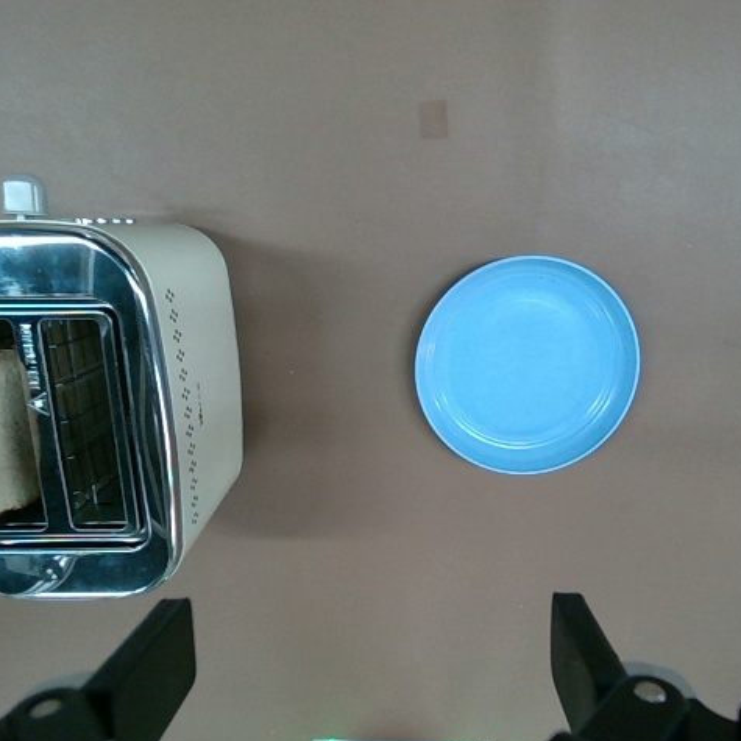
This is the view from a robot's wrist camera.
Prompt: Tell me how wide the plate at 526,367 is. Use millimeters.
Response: About 199 millimeters.

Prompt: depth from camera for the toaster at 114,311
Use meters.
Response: Depth: 0.355 meters.

